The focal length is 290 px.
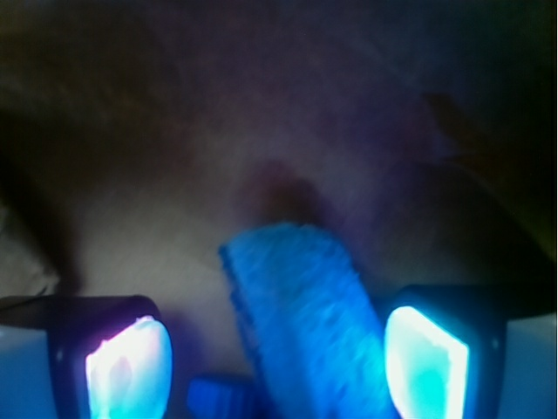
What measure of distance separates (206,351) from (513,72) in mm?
112

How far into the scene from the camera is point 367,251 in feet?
0.256

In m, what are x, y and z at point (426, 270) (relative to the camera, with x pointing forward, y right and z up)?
(0.075, 0.043, -0.015)

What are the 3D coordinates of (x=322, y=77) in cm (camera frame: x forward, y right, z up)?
(7.7, 1.5, 3.7)

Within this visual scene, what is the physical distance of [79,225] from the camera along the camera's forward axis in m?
0.079

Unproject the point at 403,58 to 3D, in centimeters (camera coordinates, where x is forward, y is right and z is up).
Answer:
(7.4, 3.7, 4.2)

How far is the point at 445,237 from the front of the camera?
75 mm

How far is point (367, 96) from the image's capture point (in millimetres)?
77

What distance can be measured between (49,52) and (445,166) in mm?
121

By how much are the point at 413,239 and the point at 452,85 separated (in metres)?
0.043

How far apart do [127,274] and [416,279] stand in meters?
0.078

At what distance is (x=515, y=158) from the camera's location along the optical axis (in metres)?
0.072

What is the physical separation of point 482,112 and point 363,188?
0.125 feet

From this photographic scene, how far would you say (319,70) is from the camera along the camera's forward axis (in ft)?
0.252

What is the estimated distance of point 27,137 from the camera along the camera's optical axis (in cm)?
8.4

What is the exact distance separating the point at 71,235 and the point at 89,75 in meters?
0.047

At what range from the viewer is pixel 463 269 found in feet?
0.243

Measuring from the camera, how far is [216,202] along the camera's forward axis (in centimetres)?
8.1
